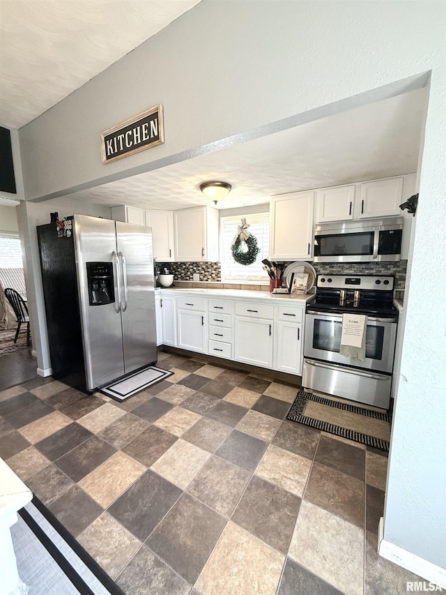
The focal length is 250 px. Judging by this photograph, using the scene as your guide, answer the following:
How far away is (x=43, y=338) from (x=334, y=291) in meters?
3.43

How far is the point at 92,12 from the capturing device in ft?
4.13

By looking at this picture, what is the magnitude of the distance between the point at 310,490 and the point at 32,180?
3.55 metres

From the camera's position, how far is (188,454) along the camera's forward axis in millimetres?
1766

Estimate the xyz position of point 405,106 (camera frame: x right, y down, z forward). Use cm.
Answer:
(96, -101, 130)

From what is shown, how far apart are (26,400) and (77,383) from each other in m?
0.45

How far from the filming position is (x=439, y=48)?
84cm

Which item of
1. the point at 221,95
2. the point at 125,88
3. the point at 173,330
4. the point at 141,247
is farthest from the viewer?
the point at 173,330

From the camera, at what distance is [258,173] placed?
7.52ft

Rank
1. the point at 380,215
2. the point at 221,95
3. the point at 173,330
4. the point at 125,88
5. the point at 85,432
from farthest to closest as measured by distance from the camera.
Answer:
the point at 173,330
the point at 380,215
the point at 85,432
the point at 125,88
the point at 221,95

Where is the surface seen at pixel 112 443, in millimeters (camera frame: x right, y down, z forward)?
(-843, 1112, 1879)

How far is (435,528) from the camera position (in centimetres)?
105

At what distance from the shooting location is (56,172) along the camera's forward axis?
2211mm

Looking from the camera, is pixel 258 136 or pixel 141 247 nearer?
pixel 258 136

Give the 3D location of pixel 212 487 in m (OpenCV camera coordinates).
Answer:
(-0.06, 1.17, 1.51)

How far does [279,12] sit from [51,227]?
8.44ft

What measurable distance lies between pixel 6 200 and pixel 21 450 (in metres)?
2.43

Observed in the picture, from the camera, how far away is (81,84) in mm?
1820

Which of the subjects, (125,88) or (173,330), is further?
(173,330)

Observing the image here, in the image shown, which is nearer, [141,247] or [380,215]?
[380,215]

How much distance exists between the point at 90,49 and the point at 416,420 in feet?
8.70

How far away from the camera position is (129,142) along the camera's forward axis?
162 cm

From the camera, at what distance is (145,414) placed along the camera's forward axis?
87.7 inches
